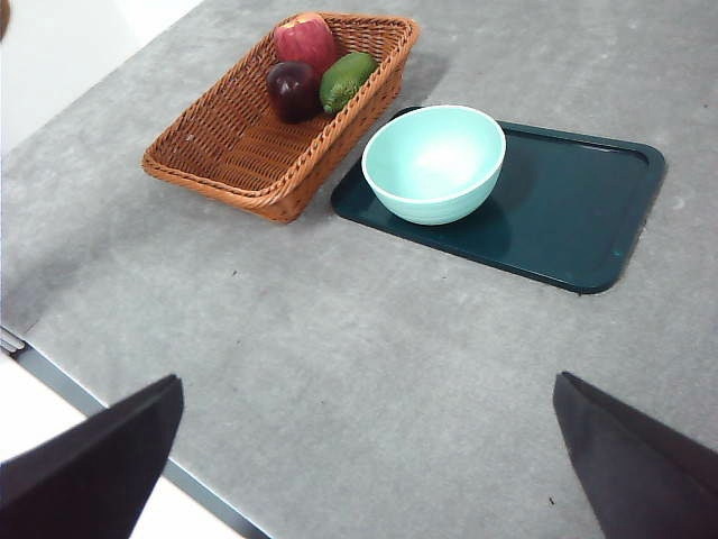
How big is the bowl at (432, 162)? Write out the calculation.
Physical size ≈ 11.7 cm
Edge pixels: (388, 208), (484, 112)
Size in pixels = √((484 - 388)² + (208 - 112)²) = 136 px
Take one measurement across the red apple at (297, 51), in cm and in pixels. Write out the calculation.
Physical size ≈ 6.5 cm
Edge pixels: (280, 61), (331, 34)
Size in pixels = √((331 - 280)² + (61 - 34)²) = 58 px
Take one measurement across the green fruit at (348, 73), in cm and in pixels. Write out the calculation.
Physical size ≈ 7.1 cm
Edge pixels: (321, 103), (366, 54)
Size in pixels = √((366 - 321)² + (103 - 54)²) = 67 px
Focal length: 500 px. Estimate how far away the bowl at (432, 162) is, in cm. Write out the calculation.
Depth = focal length × physical size / size in pixels = 500 × 11.7 / 136 = 43.0 cm
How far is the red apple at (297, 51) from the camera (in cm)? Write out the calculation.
Depth = focal length × physical size / size in pixels = 500 × 6.5 / 58 = 56.0 cm
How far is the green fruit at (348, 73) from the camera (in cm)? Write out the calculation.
Depth = focal length × physical size / size in pixels = 500 × 7.1 / 67 = 53.0 cm
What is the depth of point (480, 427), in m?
0.336
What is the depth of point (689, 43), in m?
0.517
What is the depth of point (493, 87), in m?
0.548
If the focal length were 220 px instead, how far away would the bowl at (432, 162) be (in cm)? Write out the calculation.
Depth = focal length × physical size / size in pixels = 220 × 11.7 / 136 = 18.9 cm
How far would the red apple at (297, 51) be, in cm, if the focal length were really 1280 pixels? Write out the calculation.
Depth = focal length × physical size / size in pixels = 1280 × 6.5 / 58 = 143.4 cm
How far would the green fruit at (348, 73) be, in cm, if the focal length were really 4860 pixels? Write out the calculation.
Depth = focal length × physical size / size in pixels = 4860 × 7.1 / 67 = 515.0 cm
